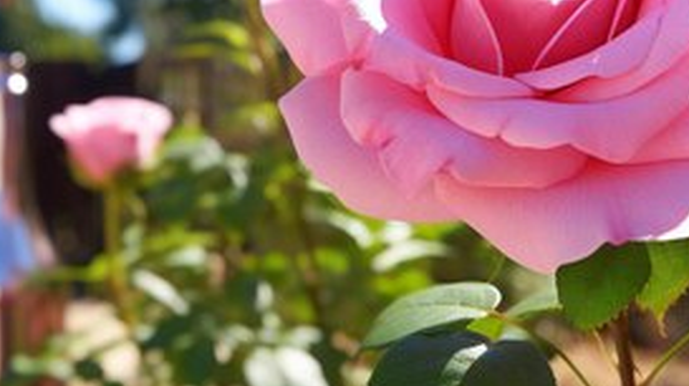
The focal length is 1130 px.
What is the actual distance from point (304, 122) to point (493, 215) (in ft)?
0.37

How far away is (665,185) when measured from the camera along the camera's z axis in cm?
52

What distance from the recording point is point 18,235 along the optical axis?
62.5 inches

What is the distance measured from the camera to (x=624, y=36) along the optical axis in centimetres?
52

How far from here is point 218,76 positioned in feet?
9.04

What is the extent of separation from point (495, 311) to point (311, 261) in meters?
0.65

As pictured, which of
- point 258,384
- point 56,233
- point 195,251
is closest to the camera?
point 258,384

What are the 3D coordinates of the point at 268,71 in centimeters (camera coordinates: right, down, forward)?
(-9, -14, 131)

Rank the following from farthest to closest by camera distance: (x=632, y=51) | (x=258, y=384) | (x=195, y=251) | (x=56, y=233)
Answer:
(x=56, y=233) > (x=195, y=251) > (x=258, y=384) > (x=632, y=51)

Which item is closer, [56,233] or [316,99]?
[316,99]

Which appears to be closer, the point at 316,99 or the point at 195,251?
the point at 316,99

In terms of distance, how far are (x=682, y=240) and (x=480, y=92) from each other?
0.15 m

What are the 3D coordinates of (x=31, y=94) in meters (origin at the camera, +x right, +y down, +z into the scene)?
(-0.50, -0.16, 1.80)

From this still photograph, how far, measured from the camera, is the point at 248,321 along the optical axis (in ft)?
4.40

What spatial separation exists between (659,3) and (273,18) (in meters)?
0.19

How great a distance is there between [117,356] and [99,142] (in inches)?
104

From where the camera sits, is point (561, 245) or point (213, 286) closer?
point (561, 245)

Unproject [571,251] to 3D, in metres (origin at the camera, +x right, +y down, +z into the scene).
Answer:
(0.10, 0.03, 0.51)

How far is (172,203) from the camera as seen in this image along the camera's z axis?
140cm

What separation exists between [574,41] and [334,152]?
130mm

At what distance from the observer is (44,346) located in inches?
62.3

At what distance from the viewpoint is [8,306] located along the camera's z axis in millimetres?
1561

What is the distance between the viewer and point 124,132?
54.5 inches
